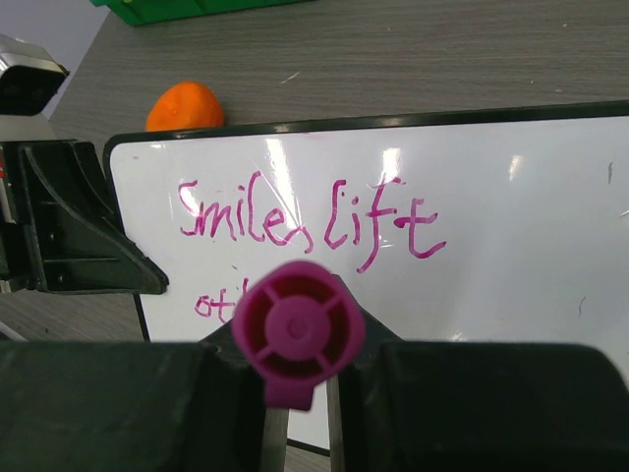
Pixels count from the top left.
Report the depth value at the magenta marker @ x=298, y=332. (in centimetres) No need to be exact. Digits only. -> 6
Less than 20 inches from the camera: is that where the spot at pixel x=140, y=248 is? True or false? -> true
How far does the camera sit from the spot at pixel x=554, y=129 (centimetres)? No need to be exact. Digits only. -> 15
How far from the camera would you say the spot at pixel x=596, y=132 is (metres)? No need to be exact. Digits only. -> 0.14
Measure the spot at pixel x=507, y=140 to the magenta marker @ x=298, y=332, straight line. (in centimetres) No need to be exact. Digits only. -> 14
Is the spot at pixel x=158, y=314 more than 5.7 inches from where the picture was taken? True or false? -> true
